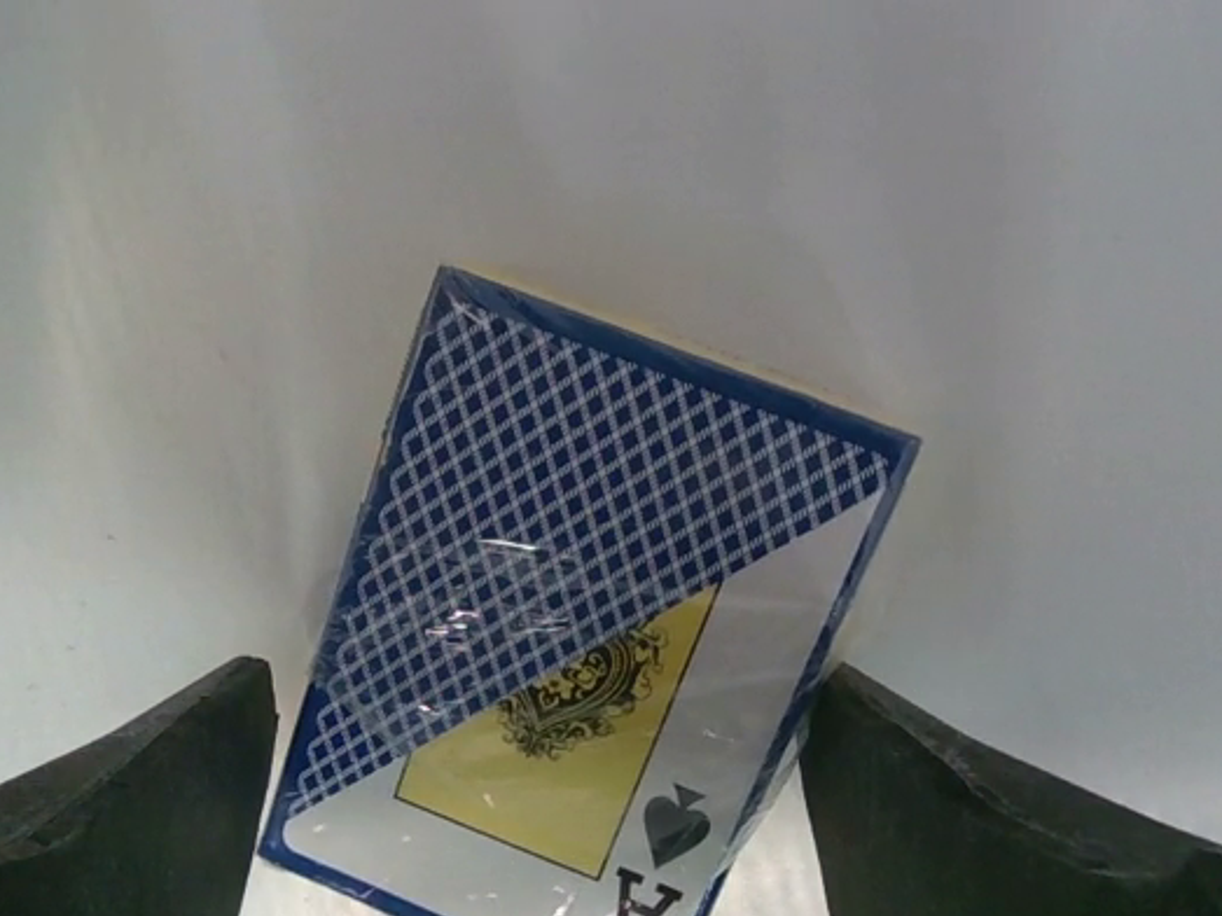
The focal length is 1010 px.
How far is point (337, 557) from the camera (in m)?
0.160
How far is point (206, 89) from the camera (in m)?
0.147
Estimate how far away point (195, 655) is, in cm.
16.7
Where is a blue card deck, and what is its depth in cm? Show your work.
Location: (599, 634)
Edge pixels: (343, 562), (797, 737)
Span in the image = sqrt((797 - 343)^2 + (737 - 562)^2) = 487 px
Actual span ≈ 6.5 cm
Depth = focal length * actual span / span in the image = 1010 * 6.5 / 487 = 13.5 cm
